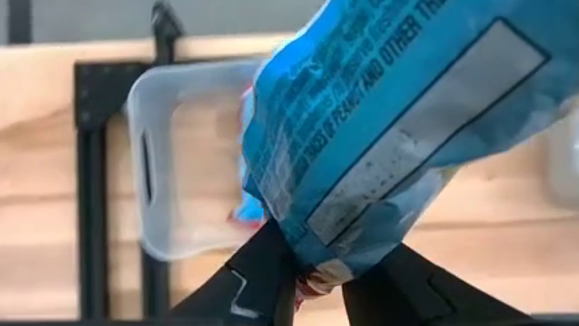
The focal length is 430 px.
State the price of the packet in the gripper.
I can't tell what the packet costs from this photo.
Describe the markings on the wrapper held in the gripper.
Dark printed text and a pale, dark-edged rectangle
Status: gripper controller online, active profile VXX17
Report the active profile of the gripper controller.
VXX17
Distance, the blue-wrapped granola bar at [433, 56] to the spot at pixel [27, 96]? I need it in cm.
43.4cm
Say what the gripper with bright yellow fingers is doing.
The fingers are black, not yellow; they're gripping a packet.
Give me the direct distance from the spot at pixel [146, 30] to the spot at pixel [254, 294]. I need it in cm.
133.9cm
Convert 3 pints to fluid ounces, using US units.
48 US fluid ounces
